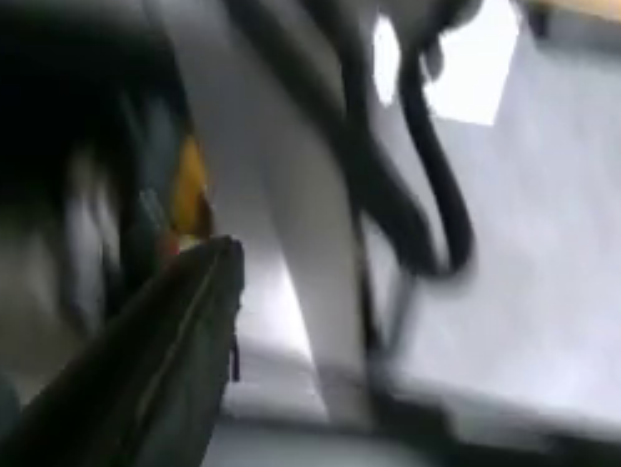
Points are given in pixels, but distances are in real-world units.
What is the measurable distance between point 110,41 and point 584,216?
1.882 feet

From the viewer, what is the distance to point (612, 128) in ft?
2.70

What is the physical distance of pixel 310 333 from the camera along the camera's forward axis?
607 millimetres

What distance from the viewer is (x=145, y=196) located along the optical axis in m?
0.57

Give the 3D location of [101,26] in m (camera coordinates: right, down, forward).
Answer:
(-0.111, -0.113, 0.491)

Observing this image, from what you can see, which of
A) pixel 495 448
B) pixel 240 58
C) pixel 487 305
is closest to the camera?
pixel 495 448

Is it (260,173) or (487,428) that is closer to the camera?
(487,428)

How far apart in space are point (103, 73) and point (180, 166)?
0.07m

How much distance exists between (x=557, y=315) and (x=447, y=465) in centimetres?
67.8

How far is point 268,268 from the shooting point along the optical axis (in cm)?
57.3

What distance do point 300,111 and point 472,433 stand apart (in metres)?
0.24

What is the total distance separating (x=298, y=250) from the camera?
0.57 metres

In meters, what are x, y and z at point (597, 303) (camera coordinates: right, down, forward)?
(0.352, 0.086, 0.957)

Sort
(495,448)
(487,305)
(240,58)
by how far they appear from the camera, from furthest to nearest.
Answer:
(487,305)
(240,58)
(495,448)

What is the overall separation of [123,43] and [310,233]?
163mm

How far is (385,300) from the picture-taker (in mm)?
642

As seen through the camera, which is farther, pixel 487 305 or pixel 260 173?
pixel 487 305

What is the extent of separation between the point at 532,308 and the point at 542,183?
0.18 meters

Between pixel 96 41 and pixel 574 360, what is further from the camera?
pixel 574 360

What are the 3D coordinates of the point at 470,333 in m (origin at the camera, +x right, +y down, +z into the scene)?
(0.199, 0.125, 0.998)

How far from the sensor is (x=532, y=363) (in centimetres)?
102.1

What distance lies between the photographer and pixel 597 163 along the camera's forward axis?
0.85 meters

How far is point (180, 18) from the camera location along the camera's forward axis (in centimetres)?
47.3
